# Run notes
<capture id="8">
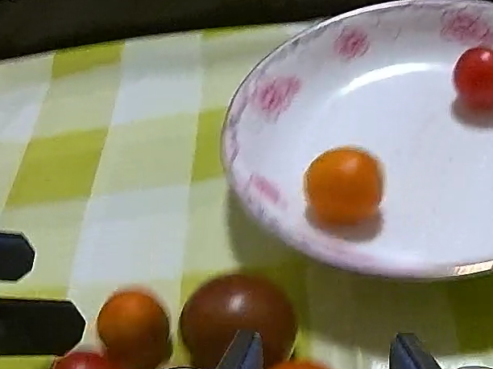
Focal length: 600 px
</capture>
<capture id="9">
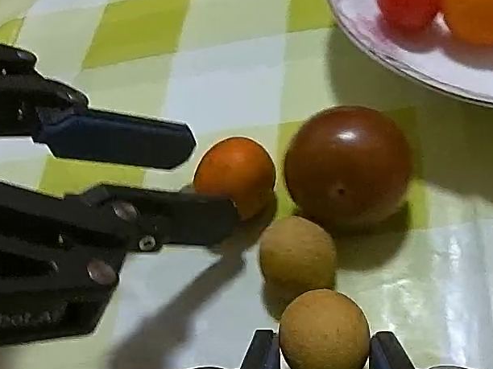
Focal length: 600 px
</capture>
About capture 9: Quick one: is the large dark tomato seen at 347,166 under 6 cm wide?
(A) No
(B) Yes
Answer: (B) Yes
